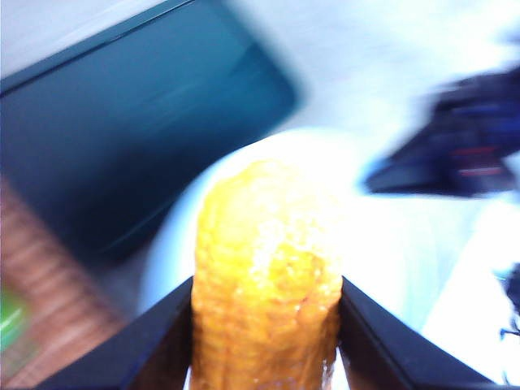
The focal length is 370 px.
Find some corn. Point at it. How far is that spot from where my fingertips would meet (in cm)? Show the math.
Where the fingertips would meet: at (268, 284), depth ≈ 12.3 cm
Corn: at (266, 292), depth ≈ 8.5 cm
Ahead = object depth - fingertip depth = 8.5 - 12.3 = -3.8 cm
Right of the fingertips ≈ -0.1 cm
Down from the fingertips ≈ -0.7 cm
Total distance = √(ahead² + right² + down²) = √((-3.8)² + (-0.1)² + (-0.7)²) = 3.9 cm
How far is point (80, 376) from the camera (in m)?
0.070
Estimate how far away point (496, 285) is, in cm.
44.3
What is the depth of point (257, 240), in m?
0.086
